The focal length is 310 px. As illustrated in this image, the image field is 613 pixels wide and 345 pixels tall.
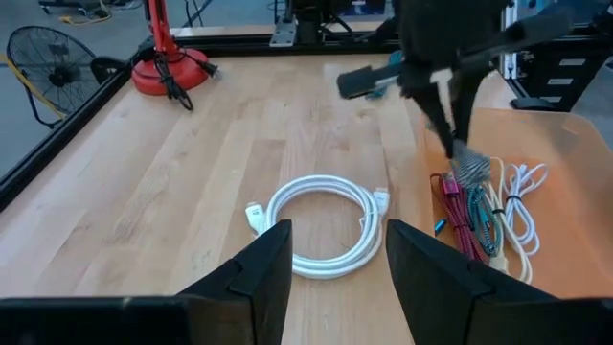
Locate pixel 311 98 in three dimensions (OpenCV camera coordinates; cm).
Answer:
(0.5, -13.6, 54.6)

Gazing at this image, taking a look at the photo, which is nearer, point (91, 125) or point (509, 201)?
point (509, 201)

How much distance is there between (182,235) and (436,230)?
28.5 centimetres

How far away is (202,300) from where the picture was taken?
39mm

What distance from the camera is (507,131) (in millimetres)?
406

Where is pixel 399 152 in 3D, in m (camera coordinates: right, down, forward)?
(0.127, -0.032, 0.434)

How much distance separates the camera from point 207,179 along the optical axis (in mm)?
416

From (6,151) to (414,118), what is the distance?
2506mm

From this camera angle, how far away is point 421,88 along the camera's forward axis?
0.265 meters

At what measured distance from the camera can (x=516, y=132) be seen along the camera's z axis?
403mm

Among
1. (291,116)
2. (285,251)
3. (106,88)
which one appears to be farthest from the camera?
(106,88)

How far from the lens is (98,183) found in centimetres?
42.1

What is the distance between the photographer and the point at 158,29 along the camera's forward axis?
0.567 m

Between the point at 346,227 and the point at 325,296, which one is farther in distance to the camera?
the point at 346,227

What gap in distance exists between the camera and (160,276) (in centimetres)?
31.9

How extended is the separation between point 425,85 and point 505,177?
0.200 m

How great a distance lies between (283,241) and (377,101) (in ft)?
1.584

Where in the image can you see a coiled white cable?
(321, 225)
